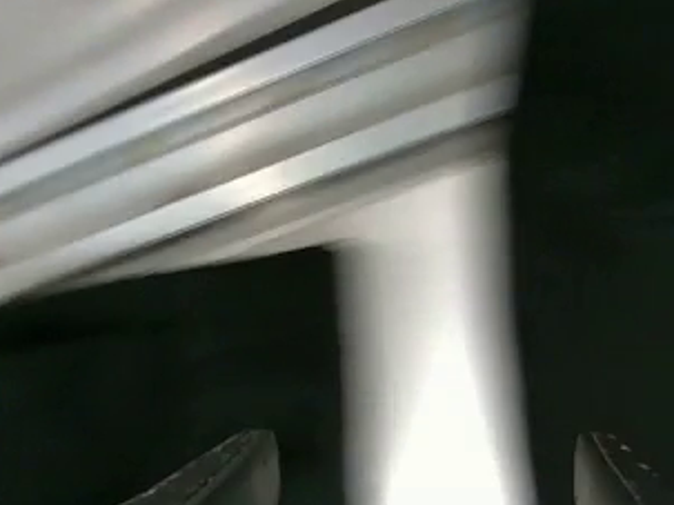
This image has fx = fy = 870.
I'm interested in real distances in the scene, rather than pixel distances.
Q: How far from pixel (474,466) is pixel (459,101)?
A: 11.1 centimetres
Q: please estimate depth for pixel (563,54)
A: 25.1 centimetres
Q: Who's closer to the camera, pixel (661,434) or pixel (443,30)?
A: pixel (661,434)
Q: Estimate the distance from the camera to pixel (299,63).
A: 29.3 centimetres
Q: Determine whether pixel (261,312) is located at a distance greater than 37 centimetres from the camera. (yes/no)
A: no
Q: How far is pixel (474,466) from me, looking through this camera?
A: 25.7 centimetres
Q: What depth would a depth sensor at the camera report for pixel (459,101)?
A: 26.3 centimetres
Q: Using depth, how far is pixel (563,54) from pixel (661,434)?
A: 11.4 centimetres
